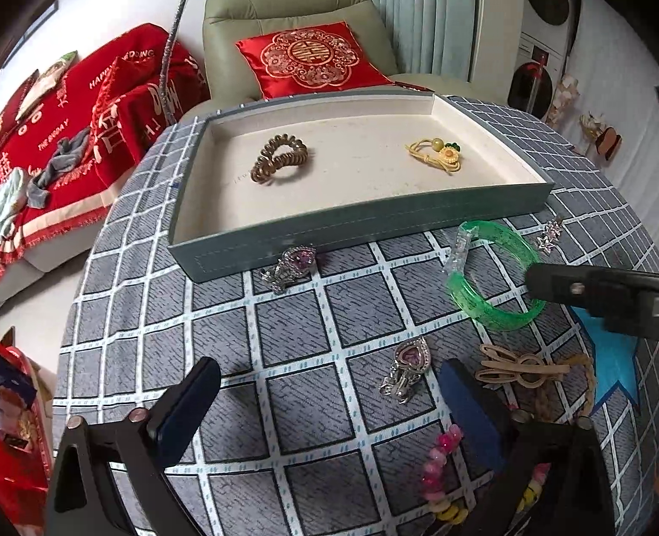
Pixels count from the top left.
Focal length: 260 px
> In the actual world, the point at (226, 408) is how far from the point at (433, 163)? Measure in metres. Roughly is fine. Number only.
0.23
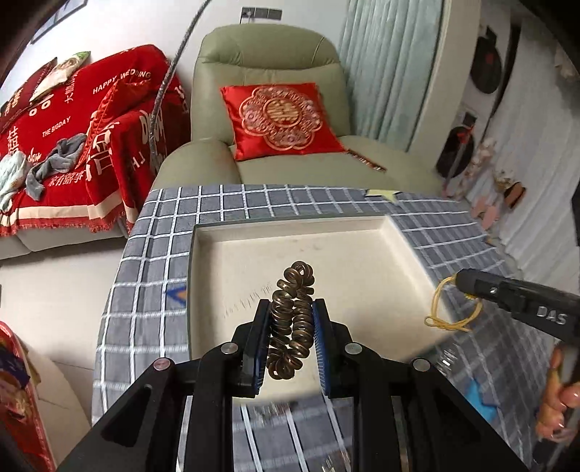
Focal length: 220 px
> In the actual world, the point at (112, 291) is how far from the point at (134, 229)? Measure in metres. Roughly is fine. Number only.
0.11
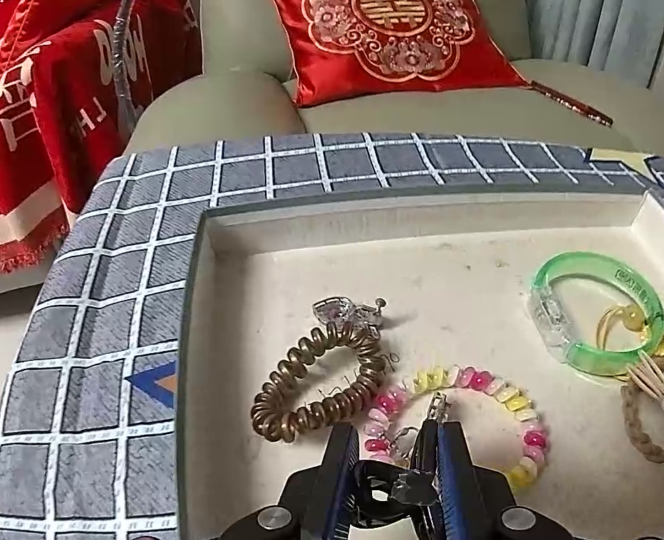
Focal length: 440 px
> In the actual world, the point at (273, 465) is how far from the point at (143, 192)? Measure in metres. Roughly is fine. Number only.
0.23
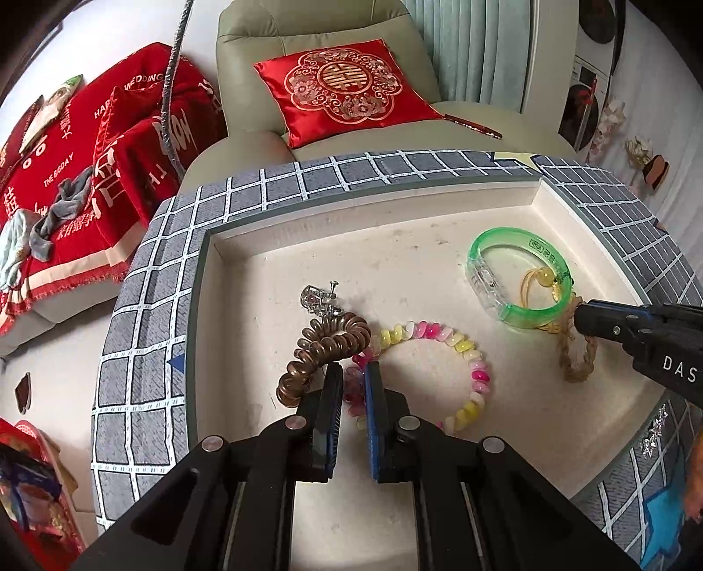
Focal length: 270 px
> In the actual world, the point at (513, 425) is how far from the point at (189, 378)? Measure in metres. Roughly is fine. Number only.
0.16
